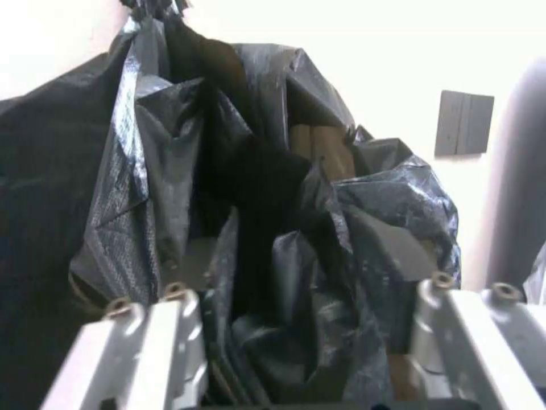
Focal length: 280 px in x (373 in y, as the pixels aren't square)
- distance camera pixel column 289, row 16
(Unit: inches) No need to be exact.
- 13 in
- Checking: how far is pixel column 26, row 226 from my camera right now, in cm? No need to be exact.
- 19 cm
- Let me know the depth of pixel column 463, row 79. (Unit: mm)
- 498 mm
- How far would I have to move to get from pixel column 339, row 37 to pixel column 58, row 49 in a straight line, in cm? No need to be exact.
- 31 cm
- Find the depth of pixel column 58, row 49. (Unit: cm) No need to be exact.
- 23 cm
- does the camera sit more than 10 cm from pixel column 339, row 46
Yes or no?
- Yes
